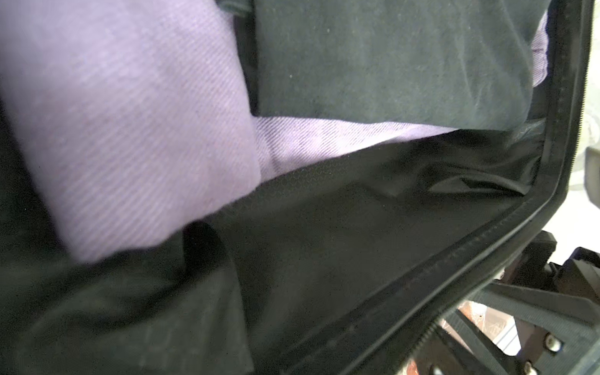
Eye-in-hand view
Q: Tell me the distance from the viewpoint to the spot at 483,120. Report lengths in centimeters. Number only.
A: 17.1
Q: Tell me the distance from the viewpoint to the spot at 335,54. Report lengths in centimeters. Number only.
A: 8.8
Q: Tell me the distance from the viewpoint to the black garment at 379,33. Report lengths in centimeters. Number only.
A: 9.7
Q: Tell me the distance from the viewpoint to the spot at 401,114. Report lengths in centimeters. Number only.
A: 11.6
